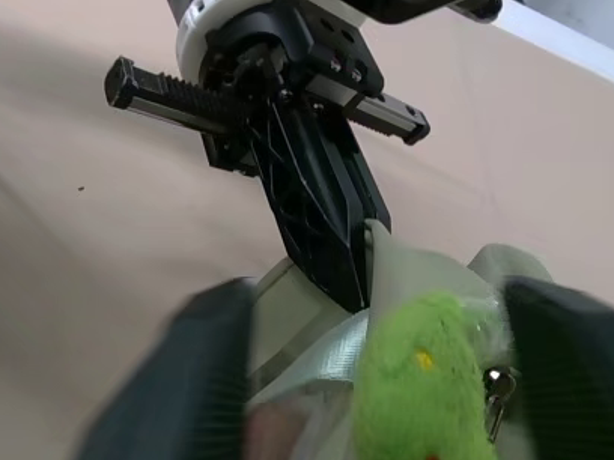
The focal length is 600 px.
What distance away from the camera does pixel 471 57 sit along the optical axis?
23.66 inches

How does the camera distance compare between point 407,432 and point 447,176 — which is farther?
point 447,176

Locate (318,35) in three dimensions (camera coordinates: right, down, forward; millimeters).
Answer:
(3, -58, 176)

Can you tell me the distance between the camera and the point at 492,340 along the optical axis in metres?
0.104

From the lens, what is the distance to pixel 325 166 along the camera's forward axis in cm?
17.0

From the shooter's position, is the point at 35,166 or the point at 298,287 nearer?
the point at 298,287

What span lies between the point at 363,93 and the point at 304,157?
0.031m

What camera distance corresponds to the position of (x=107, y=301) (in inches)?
10.67

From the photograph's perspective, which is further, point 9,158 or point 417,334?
point 9,158

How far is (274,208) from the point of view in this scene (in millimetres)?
176

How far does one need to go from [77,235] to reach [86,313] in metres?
0.044

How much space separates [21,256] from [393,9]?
19.7cm

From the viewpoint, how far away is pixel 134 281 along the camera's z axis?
11.14 inches

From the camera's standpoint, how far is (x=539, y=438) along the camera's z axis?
9.2cm

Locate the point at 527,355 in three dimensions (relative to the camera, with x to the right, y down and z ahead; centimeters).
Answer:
(3.6, 2.1, 9.5)

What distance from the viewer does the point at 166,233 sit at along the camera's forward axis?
0.307 meters

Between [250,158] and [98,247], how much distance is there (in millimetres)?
128

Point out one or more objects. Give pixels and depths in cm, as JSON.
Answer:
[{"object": "keychain", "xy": [437, 459], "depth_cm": 9.0}]
